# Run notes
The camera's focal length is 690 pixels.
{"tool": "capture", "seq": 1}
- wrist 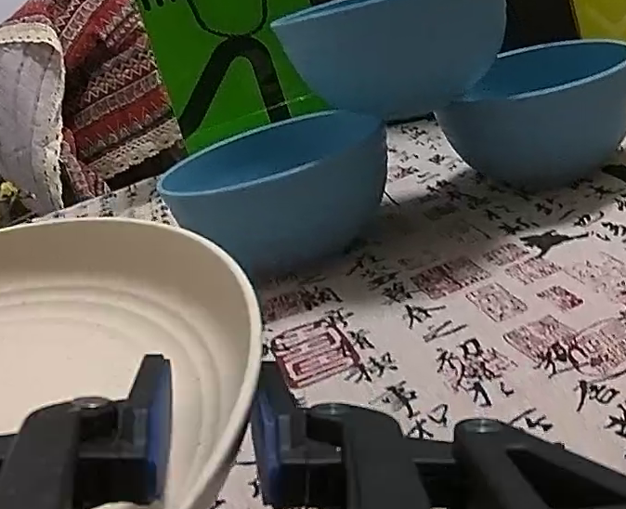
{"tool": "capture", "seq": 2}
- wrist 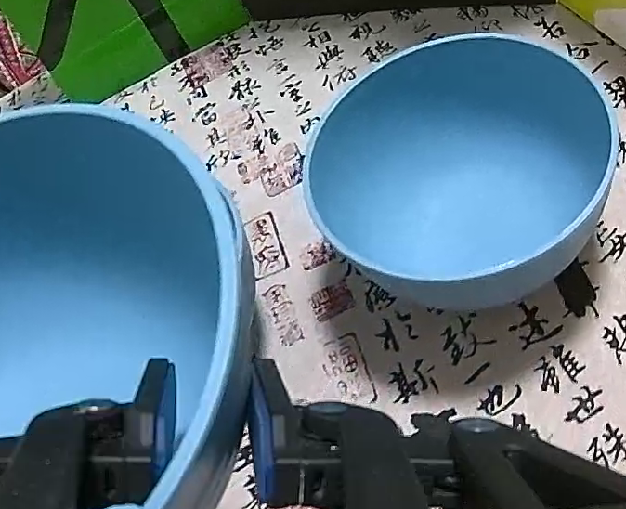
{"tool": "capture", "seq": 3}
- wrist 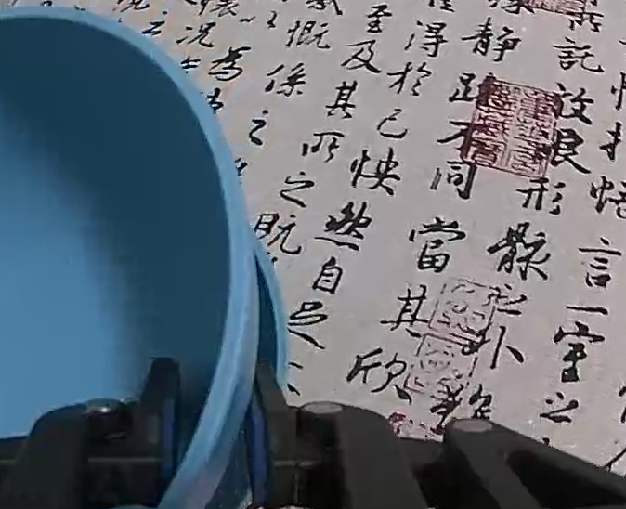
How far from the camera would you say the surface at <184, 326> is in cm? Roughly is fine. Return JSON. {"estimate_cm": 16}
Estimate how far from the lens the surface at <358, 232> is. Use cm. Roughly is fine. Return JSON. {"estimate_cm": 28}
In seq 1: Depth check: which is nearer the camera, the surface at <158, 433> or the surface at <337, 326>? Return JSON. {"estimate": "surface at <158, 433>"}
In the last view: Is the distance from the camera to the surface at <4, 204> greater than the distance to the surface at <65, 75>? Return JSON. {"estimate": true}
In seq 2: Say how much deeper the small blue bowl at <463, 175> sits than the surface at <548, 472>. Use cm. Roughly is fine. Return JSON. {"estimate_cm": 29}
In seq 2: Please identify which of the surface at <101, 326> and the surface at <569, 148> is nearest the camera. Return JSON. {"estimate": "surface at <101, 326>"}
